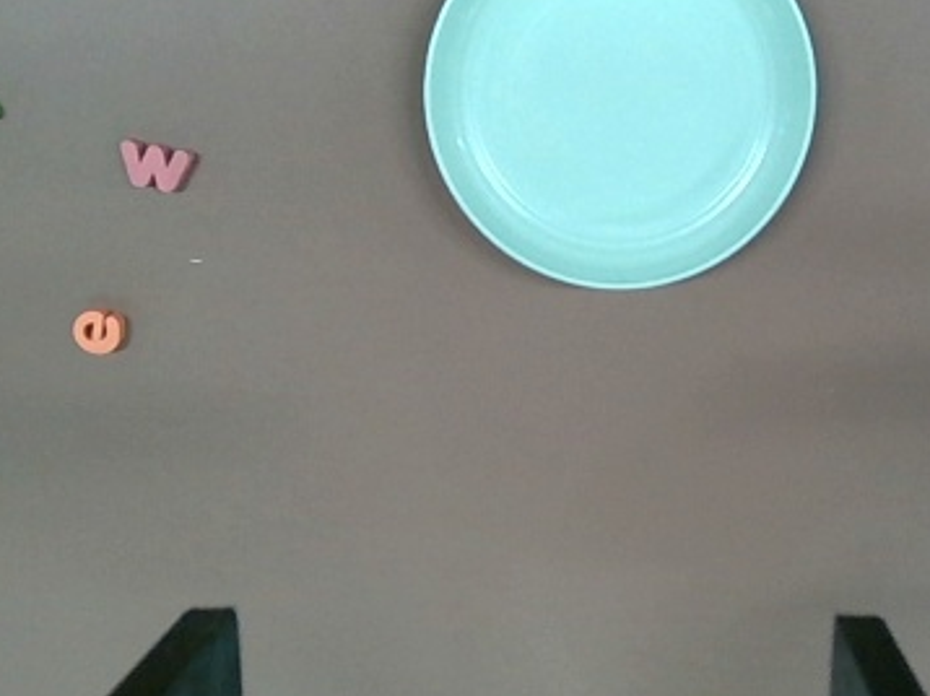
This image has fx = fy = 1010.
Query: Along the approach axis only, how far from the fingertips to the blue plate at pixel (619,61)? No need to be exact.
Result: Approx. 38 cm
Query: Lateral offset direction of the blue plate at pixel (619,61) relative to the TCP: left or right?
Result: Right
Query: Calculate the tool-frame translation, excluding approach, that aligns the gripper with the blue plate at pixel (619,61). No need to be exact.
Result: Right 2 cm, then up 13 cm
